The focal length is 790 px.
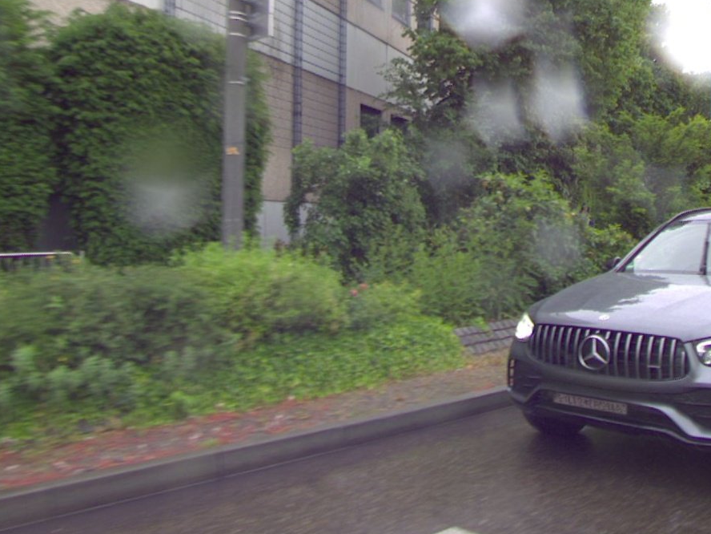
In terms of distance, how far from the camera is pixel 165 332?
18.9ft

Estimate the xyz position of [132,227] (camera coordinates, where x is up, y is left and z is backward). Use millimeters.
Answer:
(488, 2796, -10026)

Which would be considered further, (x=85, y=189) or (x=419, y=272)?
(x=85, y=189)

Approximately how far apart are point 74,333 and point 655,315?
12.1 feet

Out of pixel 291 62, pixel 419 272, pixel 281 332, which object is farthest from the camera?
pixel 291 62

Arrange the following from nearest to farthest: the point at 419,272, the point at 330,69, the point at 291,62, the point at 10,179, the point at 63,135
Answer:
the point at 419,272
the point at 10,179
the point at 63,135
the point at 291,62
the point at 330,69

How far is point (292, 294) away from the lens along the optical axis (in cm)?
670

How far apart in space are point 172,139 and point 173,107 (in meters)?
0.38

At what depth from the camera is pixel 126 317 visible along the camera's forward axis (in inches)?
221

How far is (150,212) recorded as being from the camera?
10363 millimetres

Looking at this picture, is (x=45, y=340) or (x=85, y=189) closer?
(x=45, y=340)

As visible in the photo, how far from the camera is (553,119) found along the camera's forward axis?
2402cm

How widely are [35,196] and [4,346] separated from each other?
6472 mm

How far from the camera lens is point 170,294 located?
5747mm

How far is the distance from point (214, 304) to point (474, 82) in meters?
13.3

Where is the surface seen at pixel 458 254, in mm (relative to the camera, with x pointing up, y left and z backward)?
(141, -1160, -8940)

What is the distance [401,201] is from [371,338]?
25.4 feet

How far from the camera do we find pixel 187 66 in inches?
405

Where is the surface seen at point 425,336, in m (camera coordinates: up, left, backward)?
(-0.63, -0.67, -7.63)

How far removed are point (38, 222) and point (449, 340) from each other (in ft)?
18.1

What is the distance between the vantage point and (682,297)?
4.92 meters

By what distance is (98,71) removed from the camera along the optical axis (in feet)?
31.8

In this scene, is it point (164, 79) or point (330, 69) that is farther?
point (330, 69)
